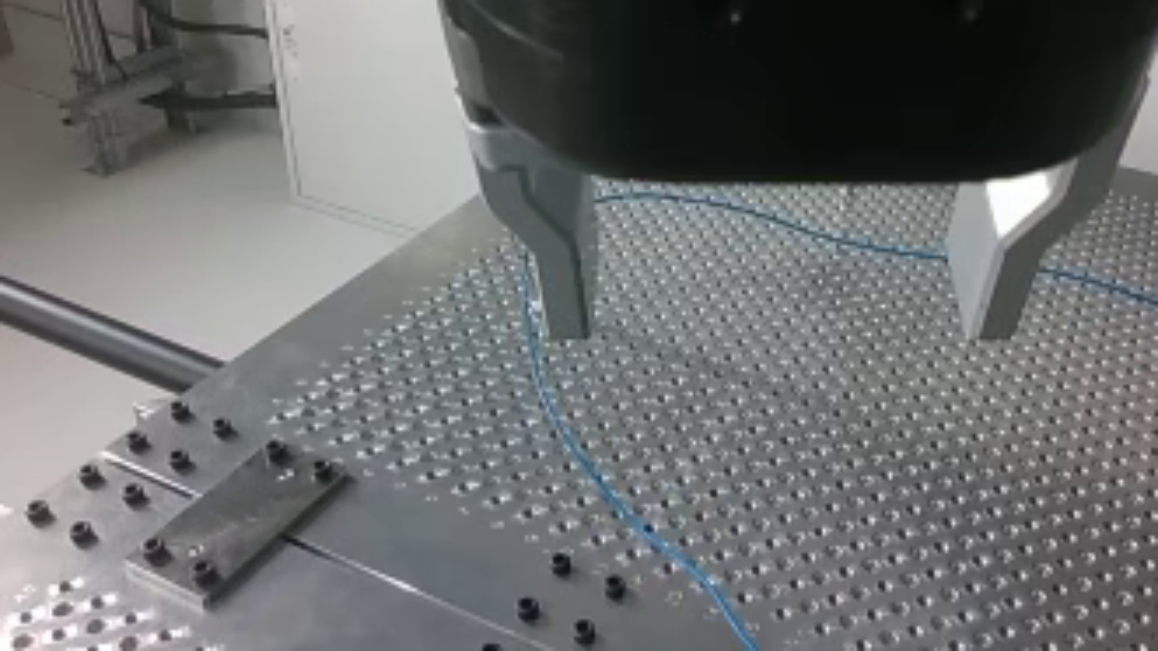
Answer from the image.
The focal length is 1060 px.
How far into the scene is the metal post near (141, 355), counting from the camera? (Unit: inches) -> approx. 26.9 in
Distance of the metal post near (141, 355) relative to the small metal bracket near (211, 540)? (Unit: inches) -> approx. 8.8 in
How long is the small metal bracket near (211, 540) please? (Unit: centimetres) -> approx. 9.8 cm
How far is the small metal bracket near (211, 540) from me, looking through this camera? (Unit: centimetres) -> approx. 51.4 cm
